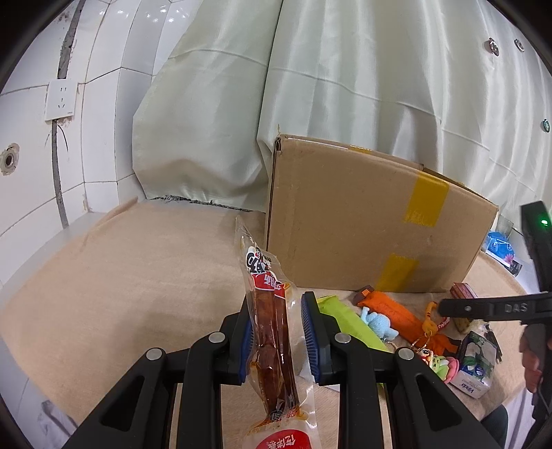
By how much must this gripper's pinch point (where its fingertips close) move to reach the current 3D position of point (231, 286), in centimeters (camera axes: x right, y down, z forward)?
(-5.6, 1.8, 10.7)

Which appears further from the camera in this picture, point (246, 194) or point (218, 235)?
point (246, 194)

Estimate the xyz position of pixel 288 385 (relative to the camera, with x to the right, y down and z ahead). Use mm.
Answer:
(4, 72, 88)

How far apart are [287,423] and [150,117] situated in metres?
0.456

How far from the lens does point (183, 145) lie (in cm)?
33.9

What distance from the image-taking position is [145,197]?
1.480ft

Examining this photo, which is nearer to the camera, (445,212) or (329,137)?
(445,212)

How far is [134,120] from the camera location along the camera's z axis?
0.931 feet

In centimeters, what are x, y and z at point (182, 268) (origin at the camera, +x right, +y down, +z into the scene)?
(-12.5, 3.5, 25.1)

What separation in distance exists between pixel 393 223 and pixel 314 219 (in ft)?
0.289

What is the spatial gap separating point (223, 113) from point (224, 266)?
270 mm

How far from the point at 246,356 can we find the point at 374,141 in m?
0.493

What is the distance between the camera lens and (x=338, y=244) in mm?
222

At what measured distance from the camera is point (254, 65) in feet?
0.928

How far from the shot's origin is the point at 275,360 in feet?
0.296

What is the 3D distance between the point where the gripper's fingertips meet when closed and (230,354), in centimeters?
6.3

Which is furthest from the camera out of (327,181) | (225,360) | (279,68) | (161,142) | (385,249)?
(161,142)

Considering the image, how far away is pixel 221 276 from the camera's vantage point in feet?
0.823

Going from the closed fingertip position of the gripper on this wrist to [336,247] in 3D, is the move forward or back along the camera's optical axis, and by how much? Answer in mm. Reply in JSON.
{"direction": "forward", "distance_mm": 93}

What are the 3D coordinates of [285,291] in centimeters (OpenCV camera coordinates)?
(0.3, 2.7, 11.0)

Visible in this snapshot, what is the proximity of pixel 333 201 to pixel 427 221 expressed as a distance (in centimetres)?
11.9

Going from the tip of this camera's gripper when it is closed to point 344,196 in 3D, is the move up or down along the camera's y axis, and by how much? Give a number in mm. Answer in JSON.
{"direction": "up", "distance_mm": 78}

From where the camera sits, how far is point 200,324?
185 mm

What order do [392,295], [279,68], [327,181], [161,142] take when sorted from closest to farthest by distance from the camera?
[327,181] < [392,295] < [279,68] < [161,142]

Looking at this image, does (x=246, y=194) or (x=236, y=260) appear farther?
(x=246, y=194)

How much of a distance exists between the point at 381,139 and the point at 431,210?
0.294 metres

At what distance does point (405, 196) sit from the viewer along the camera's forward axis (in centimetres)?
18.9
